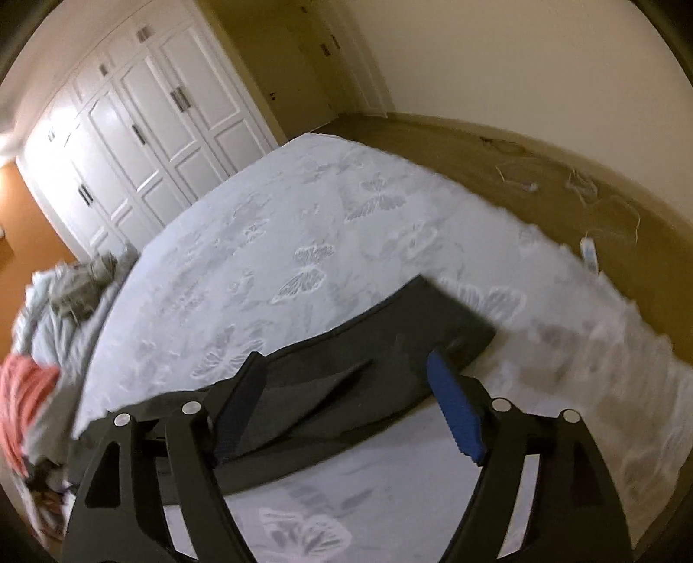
Depth reading at the mattress at (328, 216) (metres)? Just the number. 0.475
